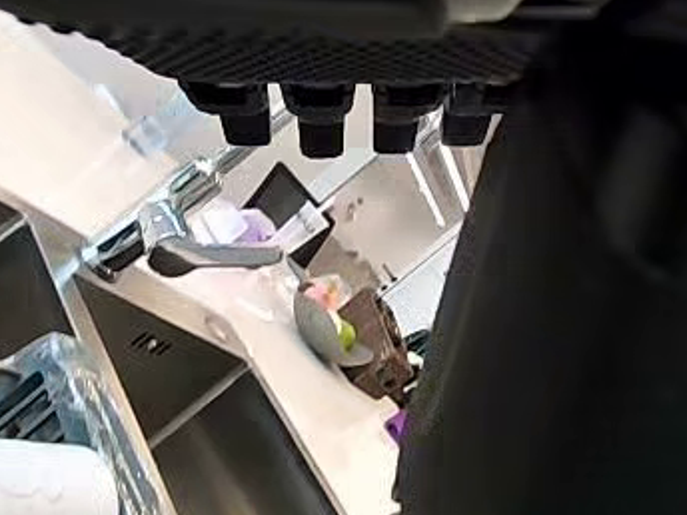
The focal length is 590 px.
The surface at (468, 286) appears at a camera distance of 6.2 cm.
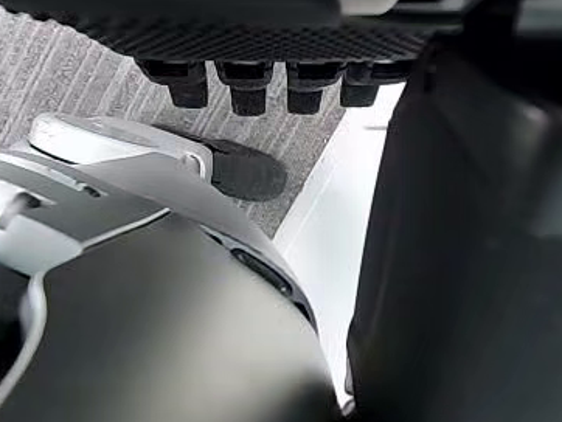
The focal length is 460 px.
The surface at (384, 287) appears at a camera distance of 6.7 cm.
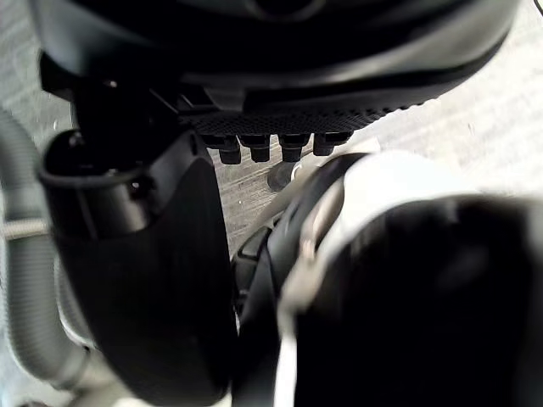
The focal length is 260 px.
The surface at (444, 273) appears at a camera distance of 6.0 cm.
